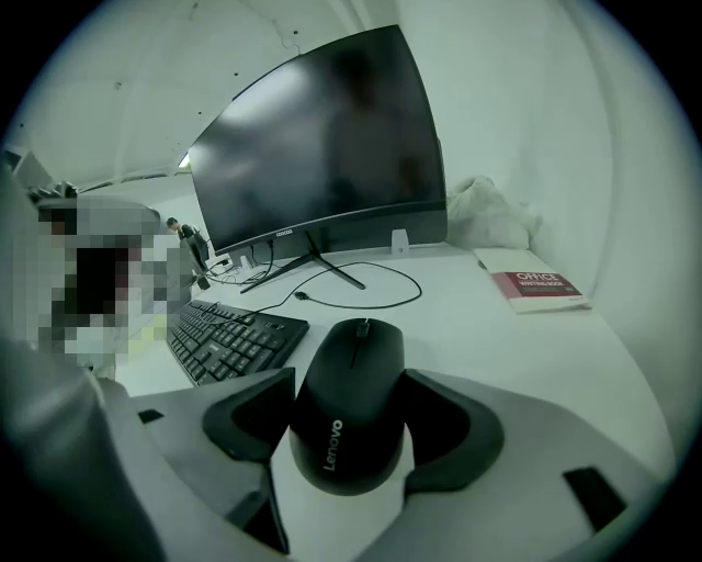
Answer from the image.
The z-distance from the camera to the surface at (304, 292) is 0.288 meters.
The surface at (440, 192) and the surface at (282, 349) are 0.296 meters apart.
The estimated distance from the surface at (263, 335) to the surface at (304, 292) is 0.120 meters.
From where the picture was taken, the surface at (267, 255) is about 0.525 meters away.
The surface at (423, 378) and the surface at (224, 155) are 0.522 meters apart.
